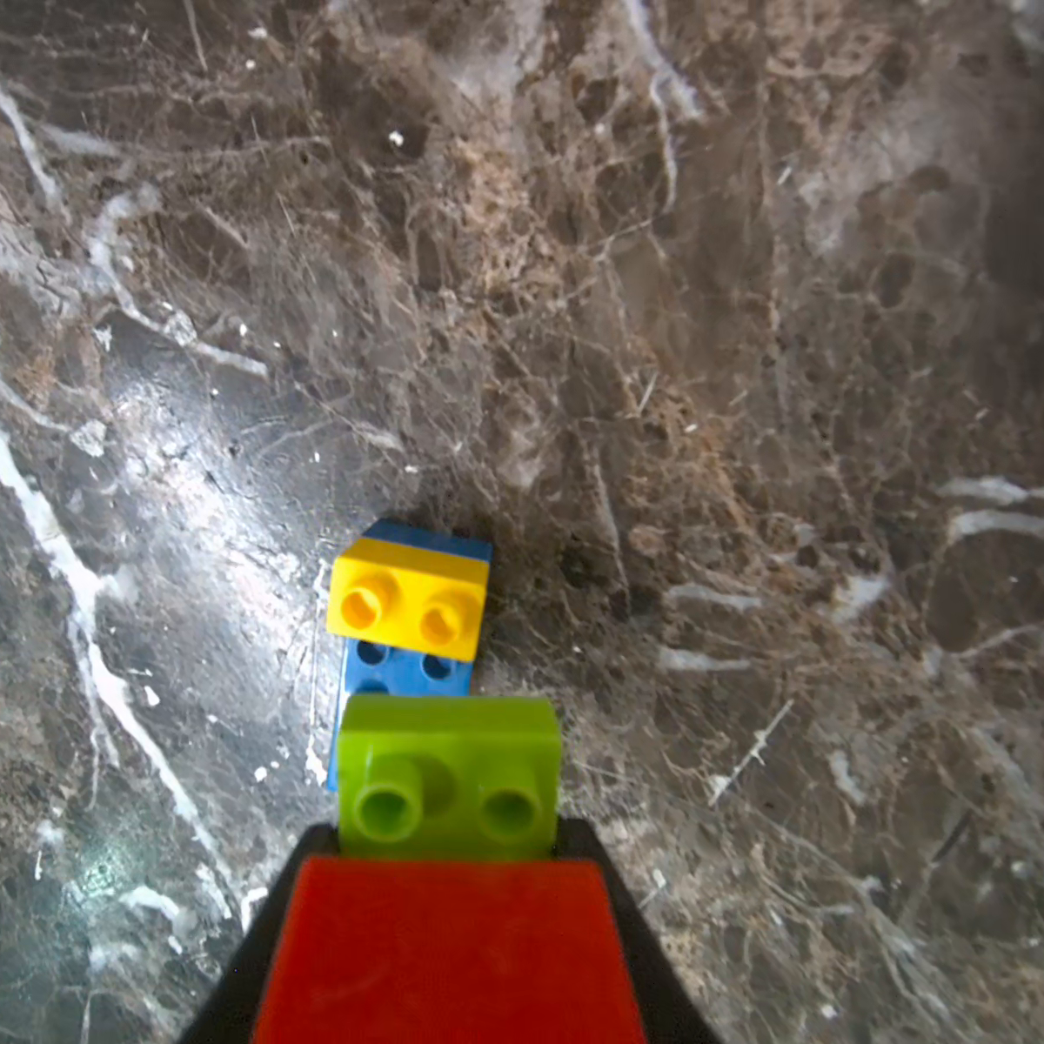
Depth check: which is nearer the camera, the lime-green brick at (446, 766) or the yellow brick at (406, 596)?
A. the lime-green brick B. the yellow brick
A.
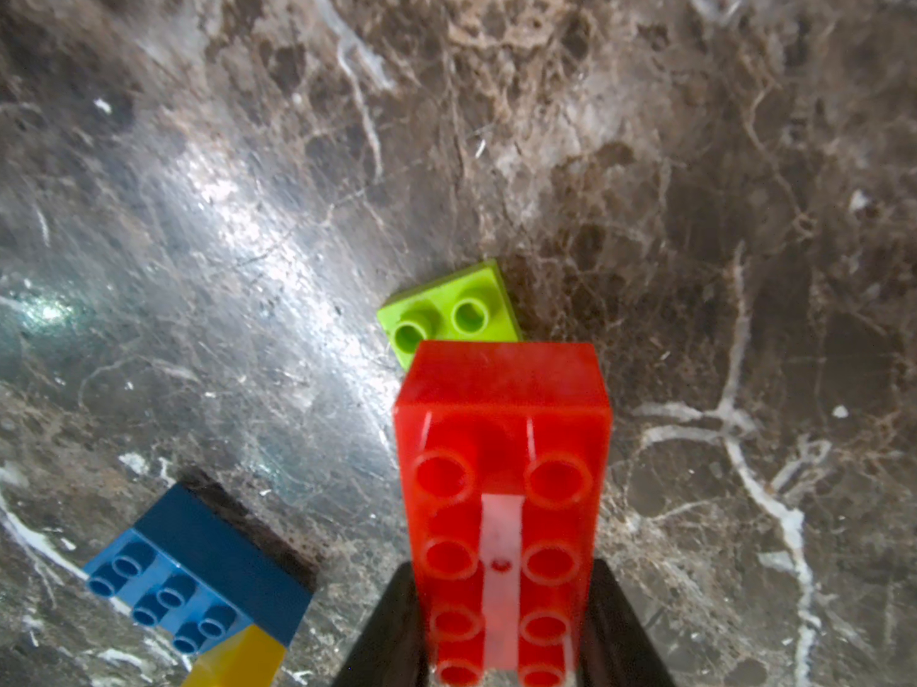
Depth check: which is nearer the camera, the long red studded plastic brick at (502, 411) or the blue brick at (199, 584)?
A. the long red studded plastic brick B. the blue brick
A.
